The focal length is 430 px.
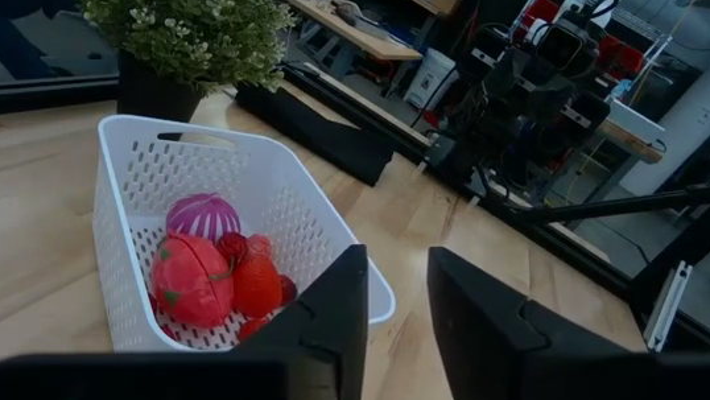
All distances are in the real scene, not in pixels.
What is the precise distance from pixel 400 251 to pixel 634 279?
47.8 cm

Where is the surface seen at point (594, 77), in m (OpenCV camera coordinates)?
(0.299, -0.153, 0.524)

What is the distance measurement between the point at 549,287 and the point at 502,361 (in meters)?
0.615

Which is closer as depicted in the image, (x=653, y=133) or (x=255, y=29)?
(x=255, y=29)

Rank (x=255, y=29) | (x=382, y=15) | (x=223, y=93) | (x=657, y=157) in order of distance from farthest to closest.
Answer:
(x=382, y=15) > (x=657, y=157) > (x=223, y=93) > (x=255, y=29)

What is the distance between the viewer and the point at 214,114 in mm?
545

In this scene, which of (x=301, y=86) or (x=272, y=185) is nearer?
(x=272, y=185)

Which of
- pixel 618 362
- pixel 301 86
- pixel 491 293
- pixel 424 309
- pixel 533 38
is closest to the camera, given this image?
pixel 618 362

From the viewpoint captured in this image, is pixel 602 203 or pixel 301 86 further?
pixel 301 86

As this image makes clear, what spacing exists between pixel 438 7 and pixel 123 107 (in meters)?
4.388

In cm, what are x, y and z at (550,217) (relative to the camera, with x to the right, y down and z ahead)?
(32.8, 2.9, 71.0)

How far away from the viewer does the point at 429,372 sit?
1.168 ft

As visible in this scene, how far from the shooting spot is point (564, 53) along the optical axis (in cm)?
52.6

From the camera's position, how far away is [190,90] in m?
0.395

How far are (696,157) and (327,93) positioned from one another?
474.9cm

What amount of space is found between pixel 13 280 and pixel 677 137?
5142 mm

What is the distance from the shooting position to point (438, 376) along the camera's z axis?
1.174 feet

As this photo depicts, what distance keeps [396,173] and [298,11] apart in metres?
1.600

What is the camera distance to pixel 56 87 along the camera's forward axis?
39.4 centimetres

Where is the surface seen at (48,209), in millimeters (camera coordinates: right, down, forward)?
(-220, 7, 305)

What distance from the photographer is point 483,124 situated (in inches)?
27.05

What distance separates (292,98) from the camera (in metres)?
0.668

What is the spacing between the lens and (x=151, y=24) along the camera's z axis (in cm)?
32.0
